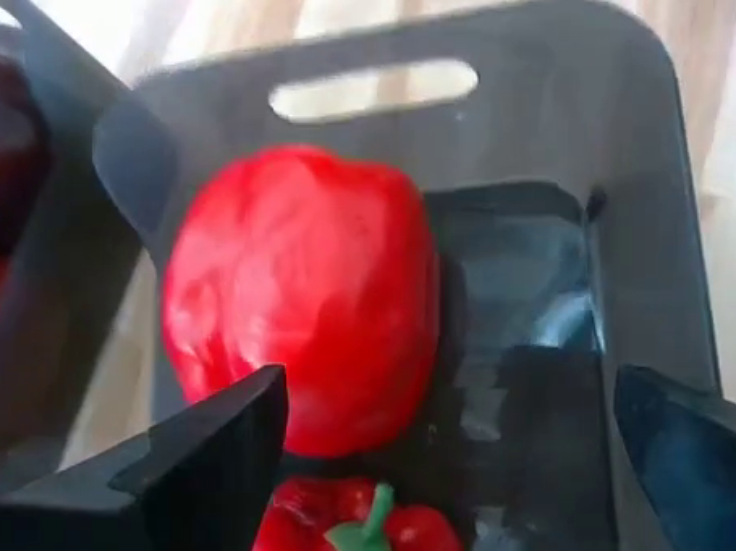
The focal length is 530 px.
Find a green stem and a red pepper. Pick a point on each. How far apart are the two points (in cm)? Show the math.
Green stem: at (379, 525), depth: about 14.6 cm
Red pepper: at (335, 535), depth: about 14.1 cm
Difference in the image plane: about 1.2 cm
Depth difference = 14.6 - 14.1 = 0.5 cm
Distance = sqrt(difference in the image plane^2 + depth difference^2) = sqrt(1.2^2 + 0.5^2) = 1.3 cm
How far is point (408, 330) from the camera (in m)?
0.14
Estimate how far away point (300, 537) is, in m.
0.14
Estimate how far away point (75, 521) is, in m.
0.05
